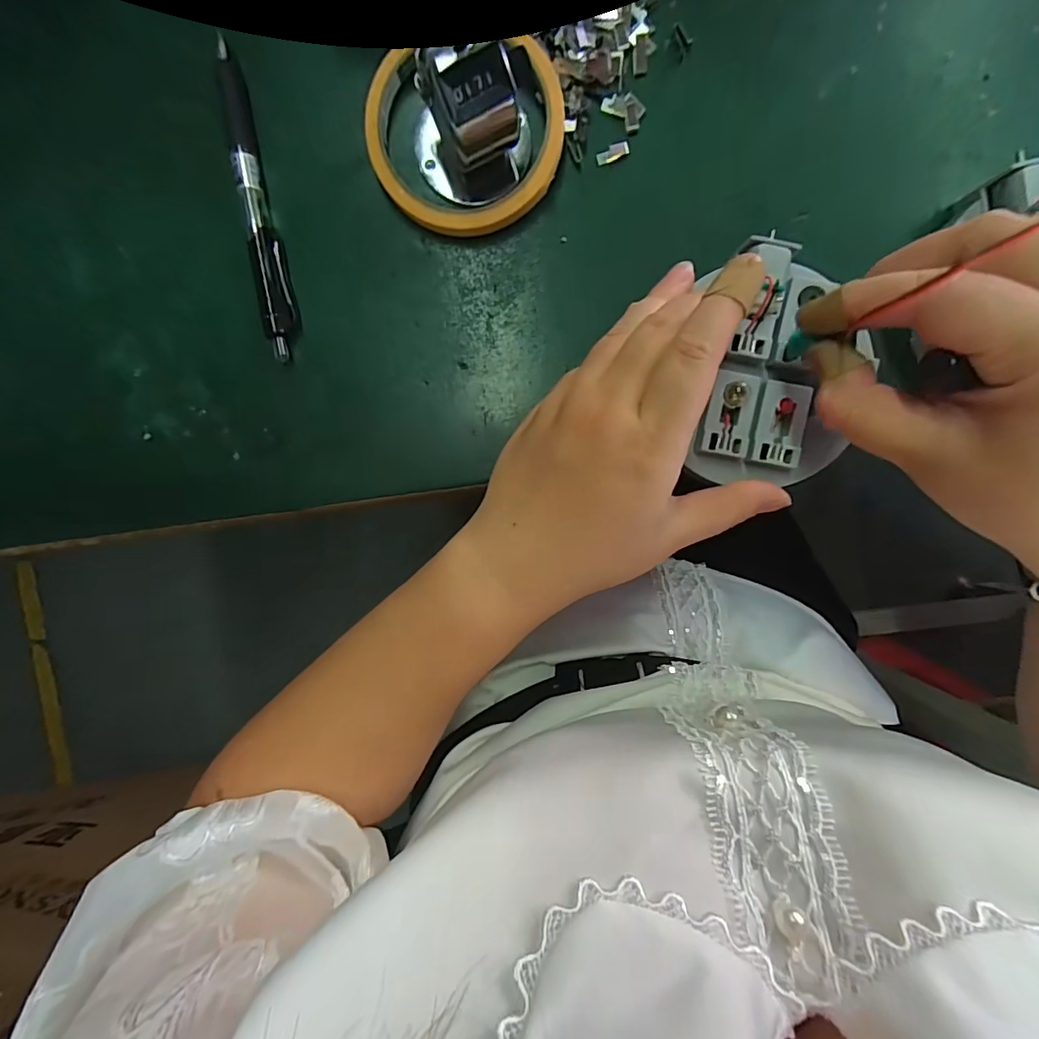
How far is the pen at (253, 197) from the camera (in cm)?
22.8
